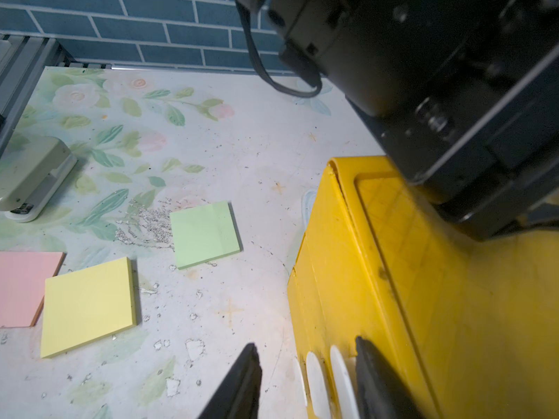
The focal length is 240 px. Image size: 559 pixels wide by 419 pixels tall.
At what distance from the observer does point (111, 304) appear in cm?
27.6

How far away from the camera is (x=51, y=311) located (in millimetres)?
270

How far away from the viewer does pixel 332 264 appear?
122mm

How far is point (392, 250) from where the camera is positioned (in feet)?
0.302

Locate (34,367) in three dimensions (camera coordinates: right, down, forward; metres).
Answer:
(-0.240, 0.145, 0.252)

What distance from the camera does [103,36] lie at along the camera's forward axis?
20.40 inches

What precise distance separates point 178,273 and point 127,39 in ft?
1.605

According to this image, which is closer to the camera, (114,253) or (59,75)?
(114,253)

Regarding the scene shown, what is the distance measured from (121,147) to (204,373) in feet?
1.108

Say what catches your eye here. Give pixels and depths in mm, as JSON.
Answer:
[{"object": "white tab handle", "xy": [339, 374], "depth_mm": 97}]

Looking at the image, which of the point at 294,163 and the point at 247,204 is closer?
the point at 247,204

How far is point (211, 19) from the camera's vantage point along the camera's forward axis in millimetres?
509

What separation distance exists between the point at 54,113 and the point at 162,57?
24.1 centimetres

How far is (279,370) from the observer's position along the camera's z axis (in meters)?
0.261

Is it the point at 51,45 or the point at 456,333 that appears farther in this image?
the point at 51,45

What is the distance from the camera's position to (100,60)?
1.814 ft

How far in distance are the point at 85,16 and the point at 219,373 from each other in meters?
0.627

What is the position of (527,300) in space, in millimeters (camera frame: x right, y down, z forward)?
(108, 37, 91)
